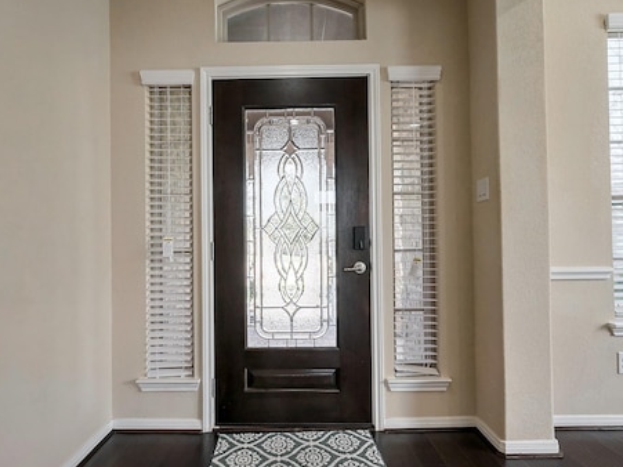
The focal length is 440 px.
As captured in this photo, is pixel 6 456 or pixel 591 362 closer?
pixel 6 456

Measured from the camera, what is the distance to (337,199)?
8.65 ft

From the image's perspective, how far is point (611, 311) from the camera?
2.72 meters

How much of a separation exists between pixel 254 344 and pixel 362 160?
1266 millimetres

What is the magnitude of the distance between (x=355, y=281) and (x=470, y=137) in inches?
42.8

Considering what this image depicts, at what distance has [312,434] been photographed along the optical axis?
2540mm

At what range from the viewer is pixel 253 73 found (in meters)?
2.57

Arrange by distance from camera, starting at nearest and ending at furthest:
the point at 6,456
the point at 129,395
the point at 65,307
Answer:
1. the point at 6,456
2. the point at 65,307
3. the point at 129,395

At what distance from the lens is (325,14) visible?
2.74 m

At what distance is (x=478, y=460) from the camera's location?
7.65 feet

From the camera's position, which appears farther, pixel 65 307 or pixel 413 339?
pixel 413 339

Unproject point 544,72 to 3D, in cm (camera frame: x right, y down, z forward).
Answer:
(124, -86, 241)

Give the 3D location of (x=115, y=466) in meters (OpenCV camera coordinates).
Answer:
(-0.98, 1.15, 2.19)

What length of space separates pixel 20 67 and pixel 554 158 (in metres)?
2.79

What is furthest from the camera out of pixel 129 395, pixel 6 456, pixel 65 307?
pixel 129 395

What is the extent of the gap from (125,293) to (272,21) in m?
1.90

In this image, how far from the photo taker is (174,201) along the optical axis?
2.60 m

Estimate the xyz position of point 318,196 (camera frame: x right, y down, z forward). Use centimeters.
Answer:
(4, -22, 264)

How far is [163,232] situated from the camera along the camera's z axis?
8.52 feet

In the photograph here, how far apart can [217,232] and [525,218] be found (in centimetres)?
167

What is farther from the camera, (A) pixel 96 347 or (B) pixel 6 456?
(A) pixel 96 347

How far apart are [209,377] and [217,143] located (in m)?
1.38

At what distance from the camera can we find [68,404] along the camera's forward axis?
208cm
